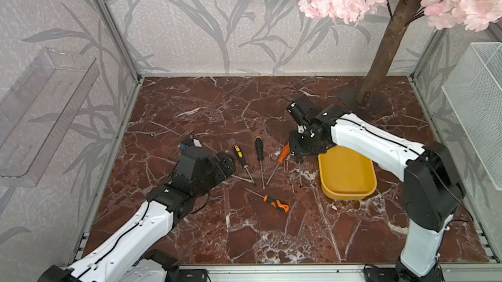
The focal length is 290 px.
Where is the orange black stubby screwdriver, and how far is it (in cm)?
(285, 208), 85.8 cm
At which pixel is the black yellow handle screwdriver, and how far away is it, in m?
(237, 149), 0.984 m
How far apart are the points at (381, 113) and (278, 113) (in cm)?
38.8
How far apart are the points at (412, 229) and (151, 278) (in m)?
0.529
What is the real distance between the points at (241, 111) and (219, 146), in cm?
16.5
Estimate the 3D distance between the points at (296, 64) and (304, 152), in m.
0.524
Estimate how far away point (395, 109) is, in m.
1.124
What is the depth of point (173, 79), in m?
1.225
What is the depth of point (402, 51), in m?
1.188
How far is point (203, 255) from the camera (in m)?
0.799
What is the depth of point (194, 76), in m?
1.238
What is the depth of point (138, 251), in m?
0.504
